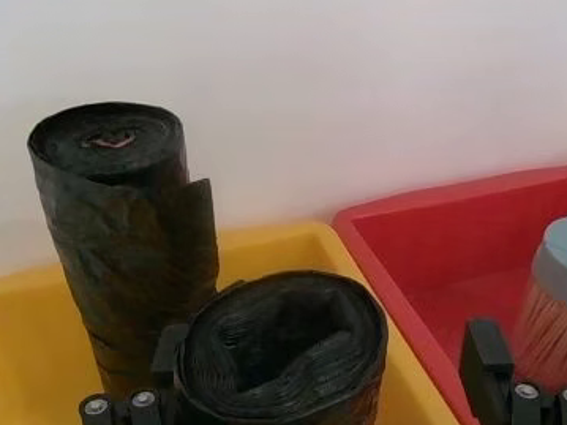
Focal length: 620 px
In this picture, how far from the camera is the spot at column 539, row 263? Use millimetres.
about 304 mm
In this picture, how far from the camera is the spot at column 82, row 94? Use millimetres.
about 252 mm
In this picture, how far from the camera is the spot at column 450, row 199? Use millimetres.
about 355 mm
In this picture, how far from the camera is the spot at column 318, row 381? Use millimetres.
about 124 mm
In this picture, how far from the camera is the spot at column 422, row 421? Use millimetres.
about 236 mm
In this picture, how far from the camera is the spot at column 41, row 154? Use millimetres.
about 200 mm
